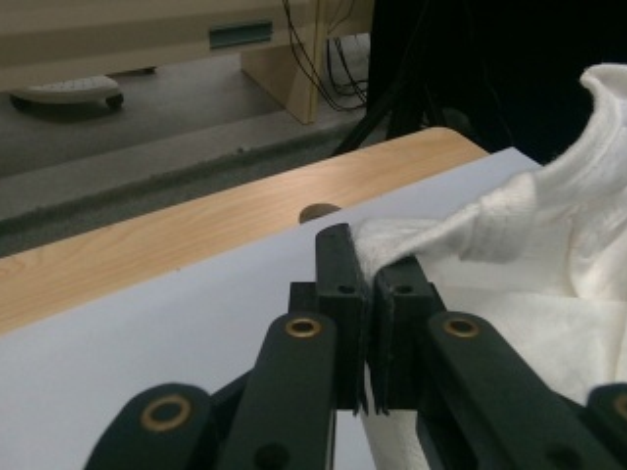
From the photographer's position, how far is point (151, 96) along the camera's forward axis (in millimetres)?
1729

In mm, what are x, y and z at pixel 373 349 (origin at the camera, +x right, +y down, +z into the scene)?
(12, 23, 87)

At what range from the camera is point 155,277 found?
0.32 metres

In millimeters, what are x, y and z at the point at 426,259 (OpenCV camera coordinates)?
(27, 6, 103)

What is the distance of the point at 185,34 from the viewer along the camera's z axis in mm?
1227

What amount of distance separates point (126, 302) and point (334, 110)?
1568 mm

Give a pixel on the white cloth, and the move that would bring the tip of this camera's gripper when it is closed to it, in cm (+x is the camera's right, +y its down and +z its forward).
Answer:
(408,251), offset (1.1, -0.4, -1.8)

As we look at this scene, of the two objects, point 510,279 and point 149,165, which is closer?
point 510,279

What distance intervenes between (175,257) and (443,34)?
1.10 metres

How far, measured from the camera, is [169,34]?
1.20 metres

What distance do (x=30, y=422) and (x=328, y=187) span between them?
31.6 centimetres

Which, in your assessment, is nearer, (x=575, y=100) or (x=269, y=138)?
(x=575, y=100)

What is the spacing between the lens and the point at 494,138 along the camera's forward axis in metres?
1.09

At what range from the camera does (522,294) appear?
0.446 feet

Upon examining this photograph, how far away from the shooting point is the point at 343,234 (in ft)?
0.36

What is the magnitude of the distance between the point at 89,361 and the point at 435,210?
30.7 cm

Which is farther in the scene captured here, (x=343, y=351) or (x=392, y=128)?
(x=392, y=128)

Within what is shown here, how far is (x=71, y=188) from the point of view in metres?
1.30
